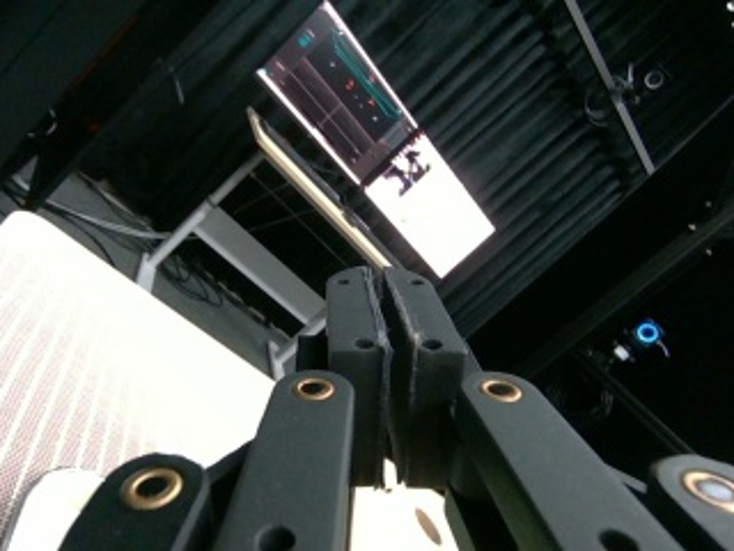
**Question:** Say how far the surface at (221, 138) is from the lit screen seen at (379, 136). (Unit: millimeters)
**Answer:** 710 mm.

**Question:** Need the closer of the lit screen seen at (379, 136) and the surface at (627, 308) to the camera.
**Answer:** The surface at (627, 308).

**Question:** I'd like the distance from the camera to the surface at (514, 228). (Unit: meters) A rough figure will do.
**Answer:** 2.74 m.

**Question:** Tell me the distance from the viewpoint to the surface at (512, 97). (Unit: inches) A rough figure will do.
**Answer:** 96 in.

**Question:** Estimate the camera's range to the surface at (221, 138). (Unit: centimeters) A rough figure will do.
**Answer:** 217 cm.

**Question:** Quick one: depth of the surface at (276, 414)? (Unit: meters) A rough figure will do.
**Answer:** 0.06 m.

